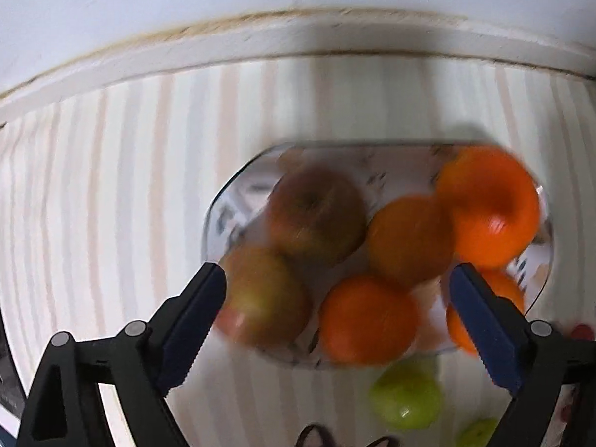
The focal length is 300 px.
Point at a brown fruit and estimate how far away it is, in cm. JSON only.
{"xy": [316, 215], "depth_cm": 16.2}
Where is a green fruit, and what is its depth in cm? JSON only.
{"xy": [406, 397], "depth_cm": 16.3}
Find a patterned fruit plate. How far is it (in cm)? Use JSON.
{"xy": [387, 171], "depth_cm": 22.0}
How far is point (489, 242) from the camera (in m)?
0.165
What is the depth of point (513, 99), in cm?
25.6
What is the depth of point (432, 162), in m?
0.218
